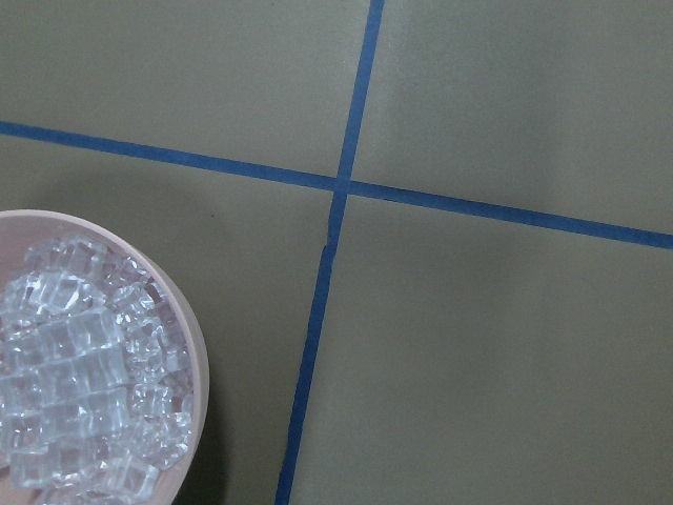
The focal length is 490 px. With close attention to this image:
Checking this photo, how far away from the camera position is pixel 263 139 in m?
0.359

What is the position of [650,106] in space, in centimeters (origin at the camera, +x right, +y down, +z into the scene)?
(22.1, -10.2, 34.3)

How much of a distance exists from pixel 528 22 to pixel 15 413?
43.3 centimetres

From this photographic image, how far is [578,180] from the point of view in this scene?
343 mm

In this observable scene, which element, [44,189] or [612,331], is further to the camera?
[44,189]

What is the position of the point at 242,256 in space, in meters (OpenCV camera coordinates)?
(-0.070, 0.004, 0.355)

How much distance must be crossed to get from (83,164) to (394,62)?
0.804 feet

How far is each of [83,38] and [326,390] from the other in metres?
0.325

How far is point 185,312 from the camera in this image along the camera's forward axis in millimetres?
268

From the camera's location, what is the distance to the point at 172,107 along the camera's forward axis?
0.365 metres

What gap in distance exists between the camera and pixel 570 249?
1.117 feet

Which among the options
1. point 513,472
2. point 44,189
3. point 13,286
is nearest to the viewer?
point 13,286

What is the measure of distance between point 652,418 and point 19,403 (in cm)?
41.2

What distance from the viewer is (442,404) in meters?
0.340

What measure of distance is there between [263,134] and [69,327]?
0.600ft

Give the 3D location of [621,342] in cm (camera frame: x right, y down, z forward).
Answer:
(19.6, 6.3, 33.5)

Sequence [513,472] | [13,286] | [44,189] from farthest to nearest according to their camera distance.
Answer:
[44,189], [513,472], [13,286]

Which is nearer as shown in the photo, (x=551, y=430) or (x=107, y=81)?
(x=551, y=430)

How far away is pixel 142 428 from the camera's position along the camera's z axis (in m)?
0.298

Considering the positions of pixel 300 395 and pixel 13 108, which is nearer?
pixel 300 395

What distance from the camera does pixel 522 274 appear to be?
0.342m

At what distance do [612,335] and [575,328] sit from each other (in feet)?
0.082

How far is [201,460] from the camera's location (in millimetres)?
348
